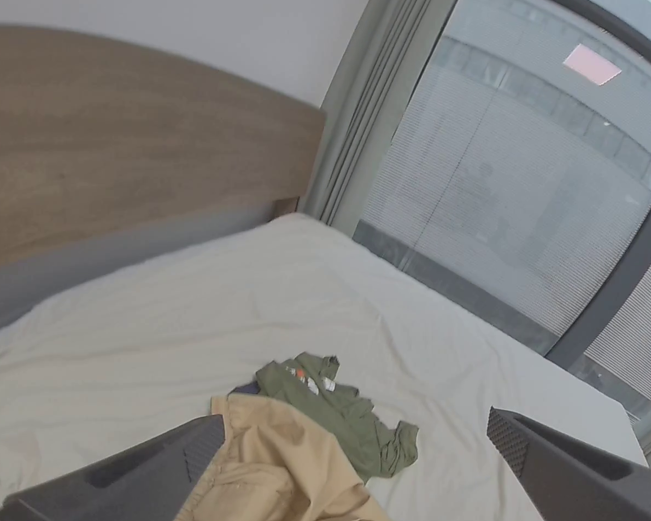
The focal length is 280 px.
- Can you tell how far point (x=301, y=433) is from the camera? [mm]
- 335 mm
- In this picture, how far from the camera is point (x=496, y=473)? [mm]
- 451 mm
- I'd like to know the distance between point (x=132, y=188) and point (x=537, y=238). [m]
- 1.61 m
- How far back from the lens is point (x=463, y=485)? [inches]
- 16 in
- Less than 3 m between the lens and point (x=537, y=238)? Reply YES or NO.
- YES
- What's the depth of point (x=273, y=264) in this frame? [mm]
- 868 mm
